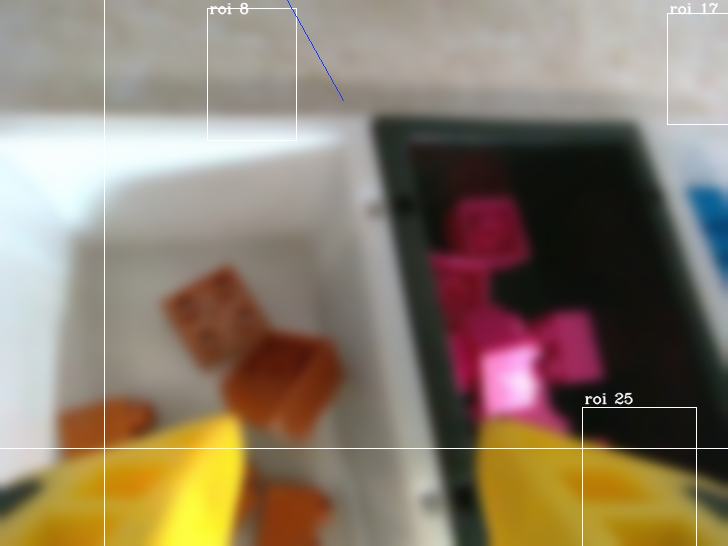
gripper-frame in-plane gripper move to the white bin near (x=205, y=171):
Left 5.3 centimeters, then up 3.7 centimeters.
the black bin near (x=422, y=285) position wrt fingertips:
Right 1.9 centimeters, then up 0.7 centimeters, then forward 5.6 centimeters.
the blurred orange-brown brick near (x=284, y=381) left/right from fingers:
Left 2.6 centimeters.
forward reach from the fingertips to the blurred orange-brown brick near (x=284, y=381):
5.2 centimeters.
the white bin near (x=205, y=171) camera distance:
15.3 centimeters.
